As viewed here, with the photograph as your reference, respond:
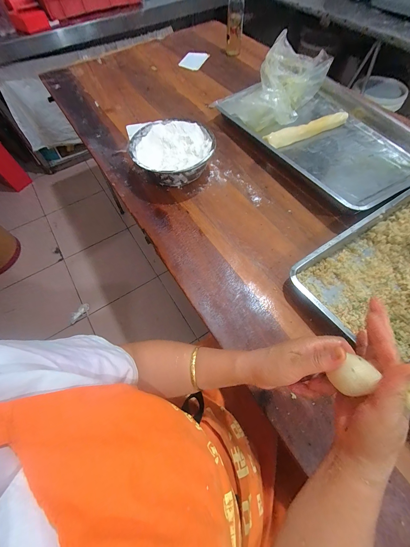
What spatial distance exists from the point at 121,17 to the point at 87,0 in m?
0.169

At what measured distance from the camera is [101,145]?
2.479 feet

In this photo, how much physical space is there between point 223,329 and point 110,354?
0.741 feet

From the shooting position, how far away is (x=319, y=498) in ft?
0.781

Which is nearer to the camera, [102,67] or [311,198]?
[311,198]

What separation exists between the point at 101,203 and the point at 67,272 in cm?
52.8

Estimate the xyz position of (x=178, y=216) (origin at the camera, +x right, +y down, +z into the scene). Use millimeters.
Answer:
(-70, -149, 588)

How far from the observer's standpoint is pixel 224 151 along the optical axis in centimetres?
69.9

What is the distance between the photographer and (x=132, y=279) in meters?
1.253

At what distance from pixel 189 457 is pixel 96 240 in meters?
1.390

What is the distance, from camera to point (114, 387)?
0.753ft

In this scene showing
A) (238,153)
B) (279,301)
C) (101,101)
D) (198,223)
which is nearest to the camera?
(279,301)

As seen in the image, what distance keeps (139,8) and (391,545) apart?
2036 millimetres

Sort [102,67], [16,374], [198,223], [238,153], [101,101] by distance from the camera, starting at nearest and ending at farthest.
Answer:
[16,374] < [198,223] < [238,153] < [101,101] < [102,67]

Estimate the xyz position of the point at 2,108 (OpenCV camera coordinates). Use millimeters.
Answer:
(-1187, -970, 1320)

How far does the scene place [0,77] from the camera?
1.180 m

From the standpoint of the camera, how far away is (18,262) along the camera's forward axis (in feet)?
4.231

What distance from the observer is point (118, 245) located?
1385mm

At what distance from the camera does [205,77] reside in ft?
3.225

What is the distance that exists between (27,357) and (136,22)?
1.777 m

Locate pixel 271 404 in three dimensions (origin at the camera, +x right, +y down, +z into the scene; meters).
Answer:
(0.114, 0.224, 0.384)

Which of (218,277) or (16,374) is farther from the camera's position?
(218,277)

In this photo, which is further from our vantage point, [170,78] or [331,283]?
[170,78]
